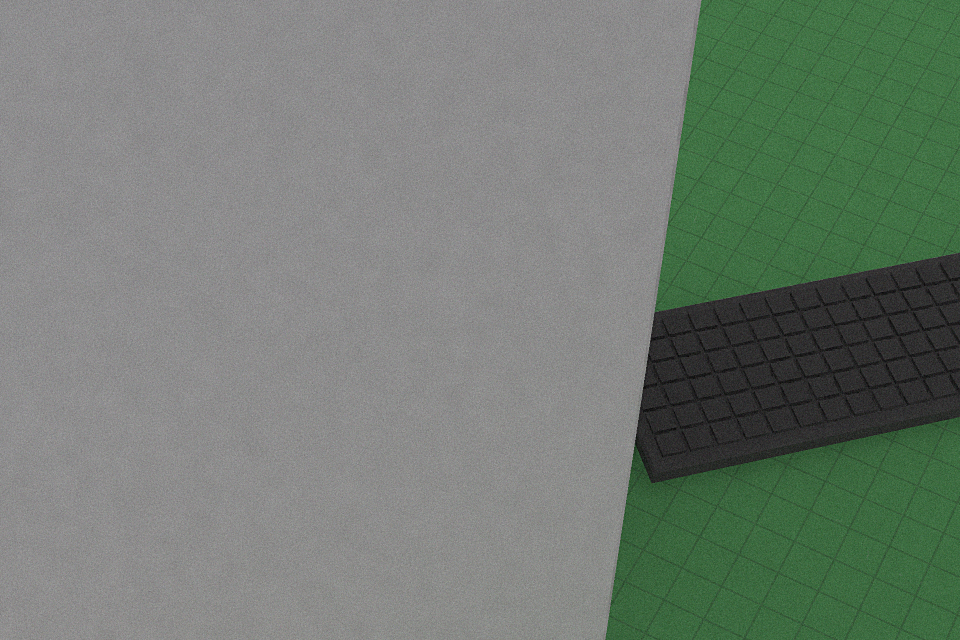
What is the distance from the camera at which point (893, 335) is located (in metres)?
1.137

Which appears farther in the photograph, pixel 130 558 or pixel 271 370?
pixel 130 558

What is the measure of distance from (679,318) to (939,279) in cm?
19.0

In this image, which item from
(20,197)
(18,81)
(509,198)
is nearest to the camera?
(18,81)

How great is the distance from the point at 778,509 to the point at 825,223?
26.3 cm

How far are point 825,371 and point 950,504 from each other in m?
0.119

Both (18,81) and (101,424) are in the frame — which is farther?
(101,424)

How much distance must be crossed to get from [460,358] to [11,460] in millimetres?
152

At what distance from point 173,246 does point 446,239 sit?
86 mm

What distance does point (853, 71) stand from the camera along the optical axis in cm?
134.2

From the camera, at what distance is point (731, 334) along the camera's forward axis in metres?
1.133

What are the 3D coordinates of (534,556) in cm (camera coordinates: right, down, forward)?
(2.2, 9.6, 67.8)

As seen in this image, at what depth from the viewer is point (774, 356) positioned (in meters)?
1.121

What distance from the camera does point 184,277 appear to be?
0.504 m

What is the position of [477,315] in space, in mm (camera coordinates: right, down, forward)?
(-1, -2, 555)

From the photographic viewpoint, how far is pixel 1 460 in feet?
1.783

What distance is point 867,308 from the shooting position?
3.777ft

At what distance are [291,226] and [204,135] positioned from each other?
0.047 metres

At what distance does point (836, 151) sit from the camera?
128.0cm

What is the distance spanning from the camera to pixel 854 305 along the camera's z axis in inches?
45.39

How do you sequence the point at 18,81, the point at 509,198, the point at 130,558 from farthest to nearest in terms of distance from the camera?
1. the point at 130,558
2. the point at 509,198
3. the point at 18,81

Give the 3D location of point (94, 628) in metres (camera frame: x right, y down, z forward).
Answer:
(-0.146, 0.117, 0.630)
